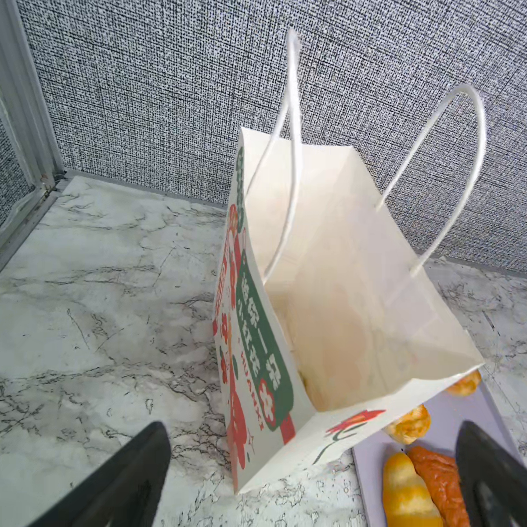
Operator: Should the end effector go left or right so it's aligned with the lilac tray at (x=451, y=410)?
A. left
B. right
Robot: B. right
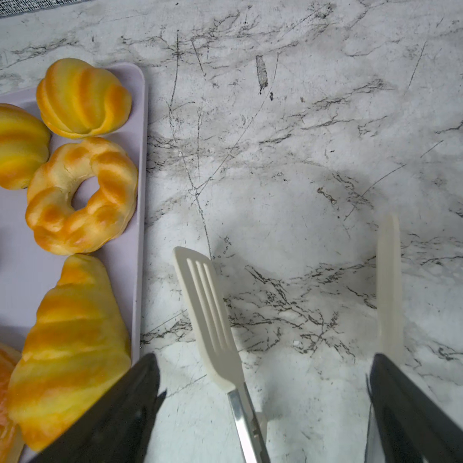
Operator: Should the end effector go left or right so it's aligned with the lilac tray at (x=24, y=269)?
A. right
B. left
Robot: B. left
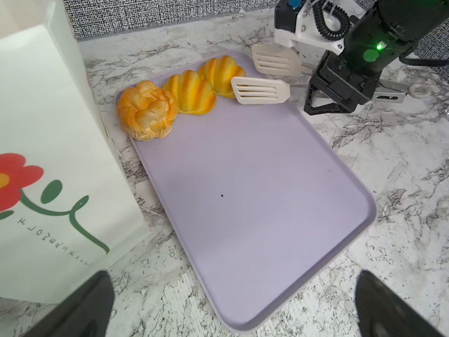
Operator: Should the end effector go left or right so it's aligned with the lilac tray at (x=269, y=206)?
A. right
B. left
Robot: A. right
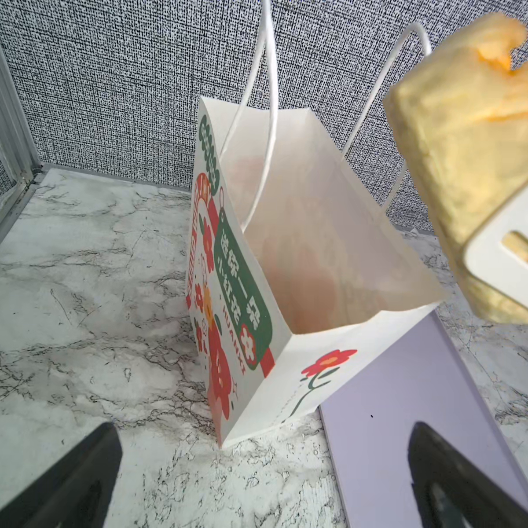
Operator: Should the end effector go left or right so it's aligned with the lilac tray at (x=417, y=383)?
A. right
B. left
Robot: A. right
